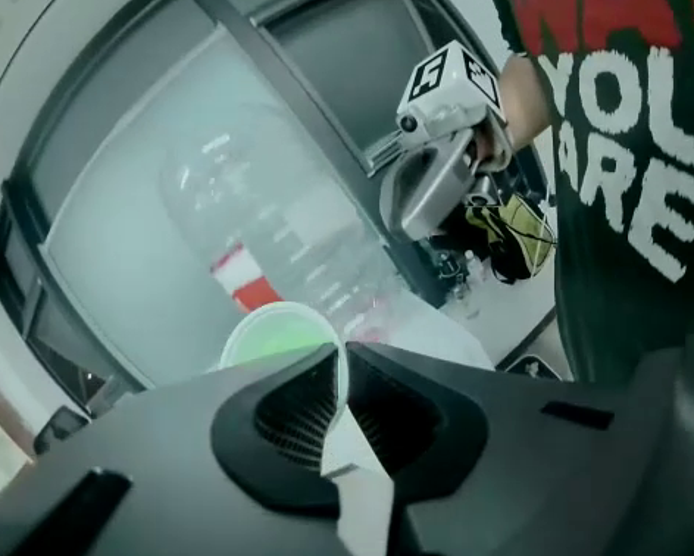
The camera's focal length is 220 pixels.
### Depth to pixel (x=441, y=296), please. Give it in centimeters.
101.3

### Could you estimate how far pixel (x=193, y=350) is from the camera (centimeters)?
98.5

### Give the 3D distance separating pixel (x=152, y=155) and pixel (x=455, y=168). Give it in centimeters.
108.5

